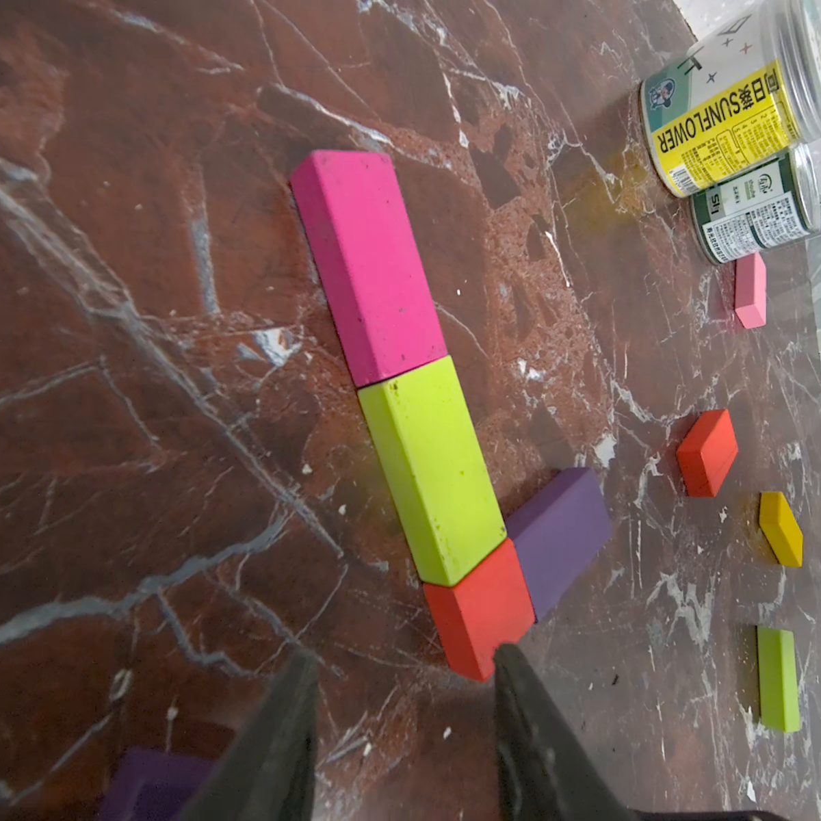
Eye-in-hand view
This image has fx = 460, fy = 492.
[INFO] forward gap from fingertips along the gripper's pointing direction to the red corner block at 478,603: 0.04 m
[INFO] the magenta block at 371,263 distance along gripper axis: 0.07 m
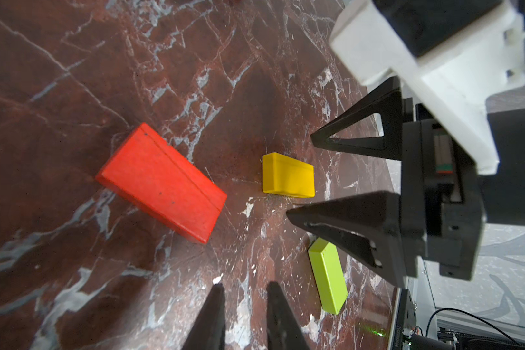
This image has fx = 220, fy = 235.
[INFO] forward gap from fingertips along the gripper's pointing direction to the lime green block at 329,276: 0.08 m
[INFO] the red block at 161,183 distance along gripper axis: 0.03 m
